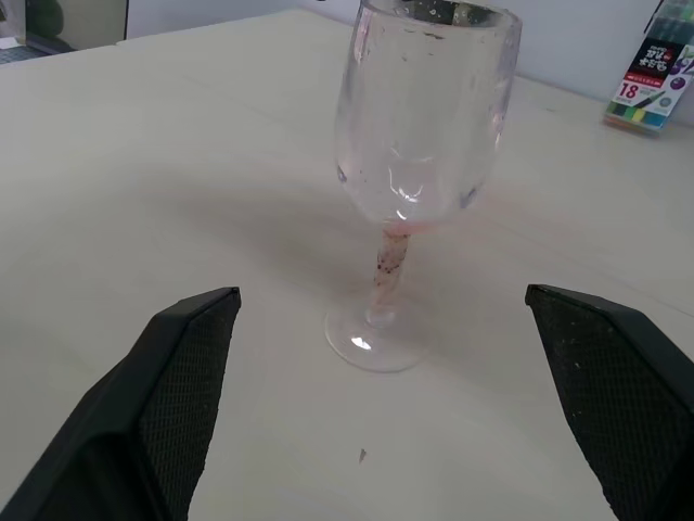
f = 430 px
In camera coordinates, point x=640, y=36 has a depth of 0.568 m.
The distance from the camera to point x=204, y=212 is 0.338 m.
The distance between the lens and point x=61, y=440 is 0.057 m.
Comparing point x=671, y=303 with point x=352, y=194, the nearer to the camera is point x=352, y=194.
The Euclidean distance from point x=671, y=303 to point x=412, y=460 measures 0.233 m.
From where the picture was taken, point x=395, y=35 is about 0.144 m away.
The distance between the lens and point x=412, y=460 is 0.202 m.
